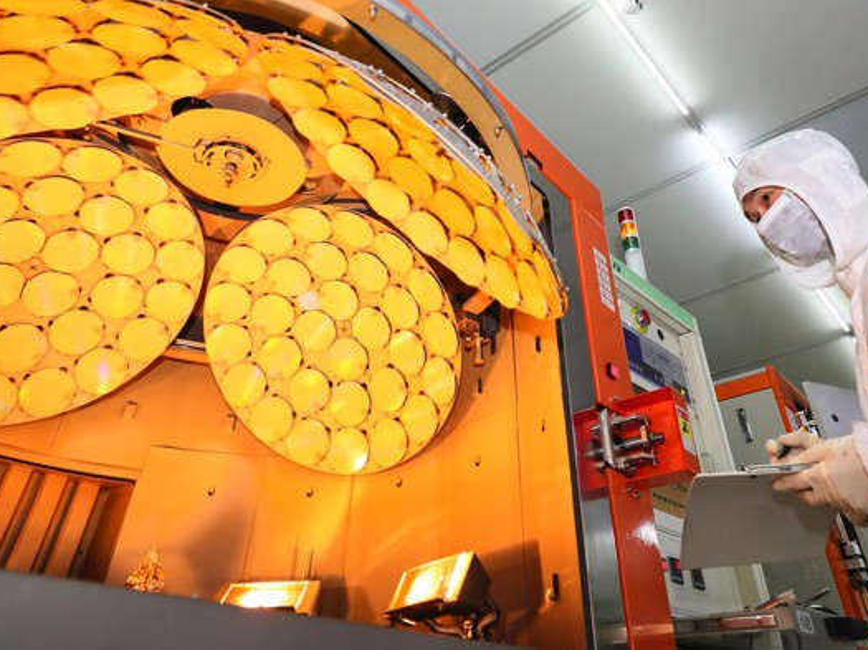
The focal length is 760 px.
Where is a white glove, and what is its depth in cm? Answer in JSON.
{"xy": [835, 482], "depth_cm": 121.4}
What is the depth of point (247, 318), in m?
1.824
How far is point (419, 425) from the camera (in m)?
1.765
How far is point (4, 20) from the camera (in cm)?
122.7
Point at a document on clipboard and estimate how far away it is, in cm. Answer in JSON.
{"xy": [749, 520], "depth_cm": 131.6}
